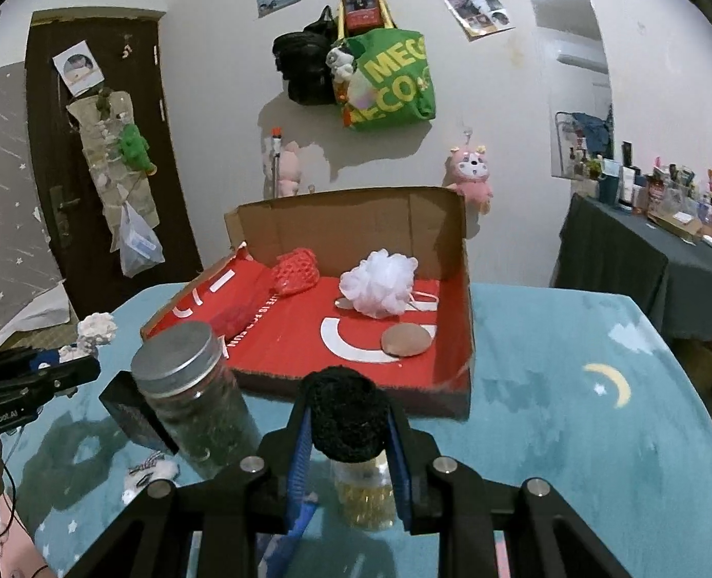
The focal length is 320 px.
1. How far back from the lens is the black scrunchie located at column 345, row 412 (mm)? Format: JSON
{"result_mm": 104}
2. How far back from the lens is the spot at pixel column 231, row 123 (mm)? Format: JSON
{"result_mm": 1227}
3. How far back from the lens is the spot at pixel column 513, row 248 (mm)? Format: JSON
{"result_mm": 1165}
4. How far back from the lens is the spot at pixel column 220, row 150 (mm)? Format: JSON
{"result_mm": 1305}
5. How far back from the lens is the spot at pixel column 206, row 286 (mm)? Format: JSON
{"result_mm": 422}
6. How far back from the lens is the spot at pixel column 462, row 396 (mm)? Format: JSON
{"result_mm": 213}
